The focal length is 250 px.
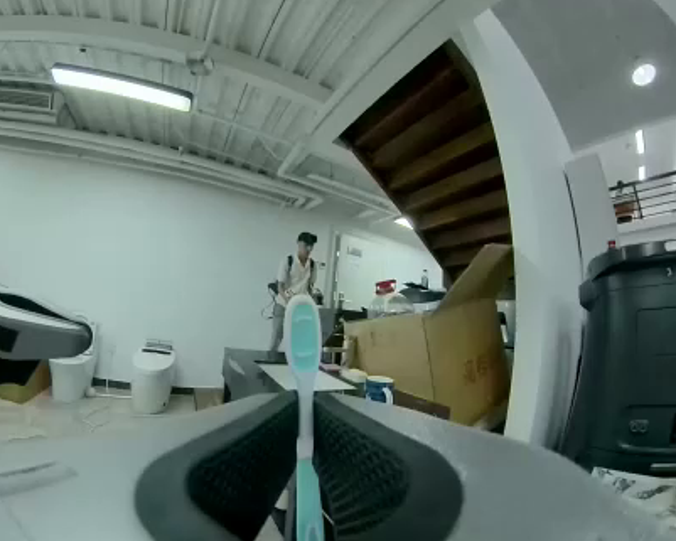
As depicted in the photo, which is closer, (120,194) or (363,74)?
(363,74)

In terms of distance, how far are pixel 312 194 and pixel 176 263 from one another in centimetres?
177.2

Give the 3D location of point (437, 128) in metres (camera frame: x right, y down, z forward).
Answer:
(0.769, -1.057, 1.746)

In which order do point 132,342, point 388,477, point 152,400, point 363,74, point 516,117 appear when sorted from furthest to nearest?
point 132,342 → point 152,400 → point 363,74 → point 516,117 → point 388,477

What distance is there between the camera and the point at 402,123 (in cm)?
191.2

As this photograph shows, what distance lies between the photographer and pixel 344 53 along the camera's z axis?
4.870 feet

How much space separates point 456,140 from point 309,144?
1244mm

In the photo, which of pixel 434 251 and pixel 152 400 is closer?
pixel 152 400

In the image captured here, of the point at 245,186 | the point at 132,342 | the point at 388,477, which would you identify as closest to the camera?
the point at 388,477

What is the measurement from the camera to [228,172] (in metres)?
2.479

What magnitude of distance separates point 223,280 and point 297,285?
3.320ft

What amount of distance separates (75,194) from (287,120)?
2.470 metres

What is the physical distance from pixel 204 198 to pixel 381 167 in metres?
2.021

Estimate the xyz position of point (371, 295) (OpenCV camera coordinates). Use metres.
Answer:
(0.498, 0.370, 3.739)

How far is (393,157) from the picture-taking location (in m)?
2.161

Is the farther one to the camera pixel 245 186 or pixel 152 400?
pixel 245 186

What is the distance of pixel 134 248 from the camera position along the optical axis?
2221mm

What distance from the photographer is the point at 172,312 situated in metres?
2.387

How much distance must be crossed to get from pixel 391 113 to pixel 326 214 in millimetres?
1871

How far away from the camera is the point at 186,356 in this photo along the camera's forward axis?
2.406 metres

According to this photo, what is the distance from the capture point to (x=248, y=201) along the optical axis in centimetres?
297.9

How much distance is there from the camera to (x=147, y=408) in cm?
167.7

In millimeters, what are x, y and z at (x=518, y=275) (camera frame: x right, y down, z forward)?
(612, 17, 787)
